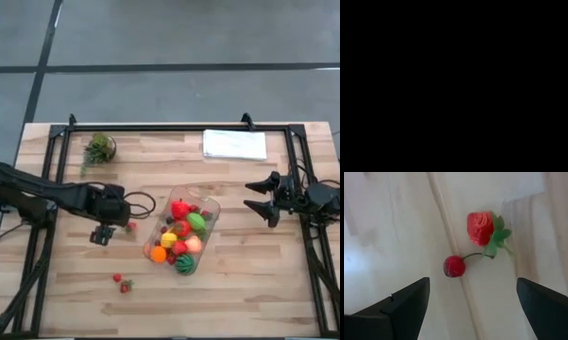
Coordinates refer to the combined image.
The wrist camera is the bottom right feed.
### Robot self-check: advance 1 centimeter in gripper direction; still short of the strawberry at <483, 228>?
Yep

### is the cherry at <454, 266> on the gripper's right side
Nope

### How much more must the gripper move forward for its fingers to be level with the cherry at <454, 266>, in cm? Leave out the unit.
3.7

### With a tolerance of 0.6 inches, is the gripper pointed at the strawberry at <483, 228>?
Nope

